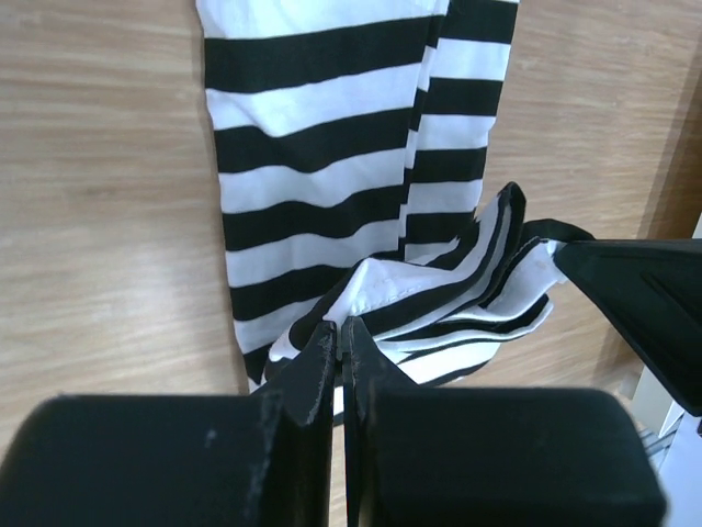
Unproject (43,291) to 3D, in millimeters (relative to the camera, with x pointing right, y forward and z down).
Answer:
(-130, 179, 11)

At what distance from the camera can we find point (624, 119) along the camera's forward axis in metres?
0.324

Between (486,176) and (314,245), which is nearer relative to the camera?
(314,245)

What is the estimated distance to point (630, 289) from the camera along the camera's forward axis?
0.176 m

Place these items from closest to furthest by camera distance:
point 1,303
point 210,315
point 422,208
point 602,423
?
point 602,423 < point 1,303 < point 210,315 < point 422,208

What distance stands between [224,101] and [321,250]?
3.38 inches

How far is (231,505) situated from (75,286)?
19.2 centimetres

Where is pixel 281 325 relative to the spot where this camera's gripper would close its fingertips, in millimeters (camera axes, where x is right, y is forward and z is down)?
(-35, 82, 14)

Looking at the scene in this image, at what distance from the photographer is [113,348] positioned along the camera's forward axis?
202mm

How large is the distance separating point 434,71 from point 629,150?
217 millimetres

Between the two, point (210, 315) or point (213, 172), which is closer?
point (213, 172)

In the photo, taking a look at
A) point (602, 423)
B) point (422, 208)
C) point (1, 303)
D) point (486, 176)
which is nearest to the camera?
point (602, 423)

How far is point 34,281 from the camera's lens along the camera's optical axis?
0.176 meters

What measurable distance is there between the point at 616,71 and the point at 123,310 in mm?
348

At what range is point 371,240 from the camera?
0.783 ft

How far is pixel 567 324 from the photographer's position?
0.395m

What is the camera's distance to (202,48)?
17.5cm

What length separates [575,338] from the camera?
1.349 ft

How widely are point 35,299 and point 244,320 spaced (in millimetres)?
89

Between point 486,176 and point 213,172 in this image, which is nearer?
point 213,172

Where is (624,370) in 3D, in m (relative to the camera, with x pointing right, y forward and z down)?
(0.315, 0.493, 0.121)

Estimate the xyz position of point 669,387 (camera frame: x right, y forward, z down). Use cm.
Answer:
(12.4, 16.7, 4.7)

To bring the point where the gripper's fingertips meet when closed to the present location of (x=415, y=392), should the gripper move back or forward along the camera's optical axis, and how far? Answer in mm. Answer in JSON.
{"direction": "back", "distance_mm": 116}

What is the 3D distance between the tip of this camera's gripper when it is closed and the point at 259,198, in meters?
0.083

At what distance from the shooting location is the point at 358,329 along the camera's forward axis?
0.121m

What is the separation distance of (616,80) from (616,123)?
3.2cm

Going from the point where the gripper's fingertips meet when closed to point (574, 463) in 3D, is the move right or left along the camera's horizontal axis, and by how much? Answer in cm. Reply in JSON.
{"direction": "right", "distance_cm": 1.9}
